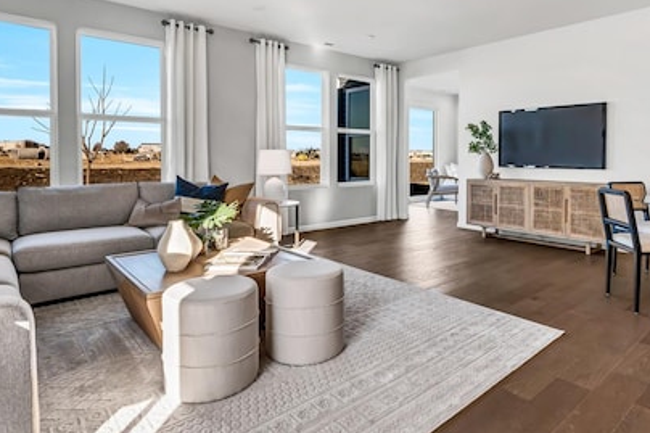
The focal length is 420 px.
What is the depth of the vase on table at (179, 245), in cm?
238.5
